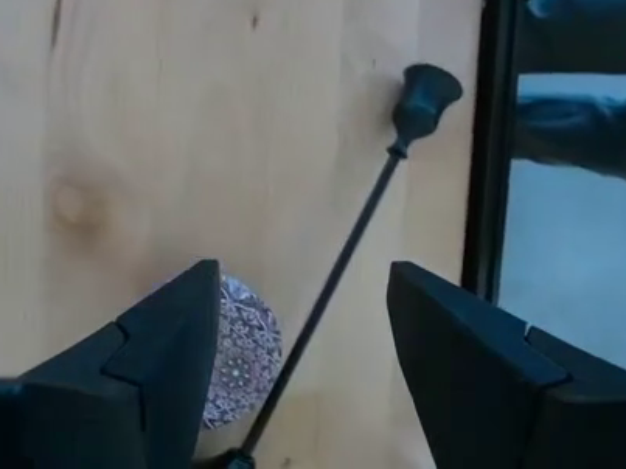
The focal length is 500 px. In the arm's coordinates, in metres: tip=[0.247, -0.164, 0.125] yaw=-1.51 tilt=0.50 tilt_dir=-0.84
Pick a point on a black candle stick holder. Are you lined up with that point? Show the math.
Black candle stick holder: pixel (353, 244)
Where the gripper would land: (165, 224)
Error right in the image ≈ 0.089 m
Error up in the image ≈ -0.012 m
Image right, in the arm's axes = (cos(yaw), sin(yaw)) = (cos(-1.51), sin(-1.51)) = (0.061, -0.998)
Image up, in the arm's axes = (-sin(yaw), cos(yaw)) = (0.998, 0.061)
Move = error right * image right + error up * image up = 0.089 * (0.061, -0.998) + (-0.012) * (0.998, 0.061) = (-0.007, -0.090) m
New position = tip + move = (0.247, -0.164) + (-0.007, -0.090) = (0.240, -0.254) m
Length of the move = sqrt((-0.007)^2 + (-0.090)^2) = 0.090 m
Lined up (within 0.02 m)? 0.090 >= 0.02, so no
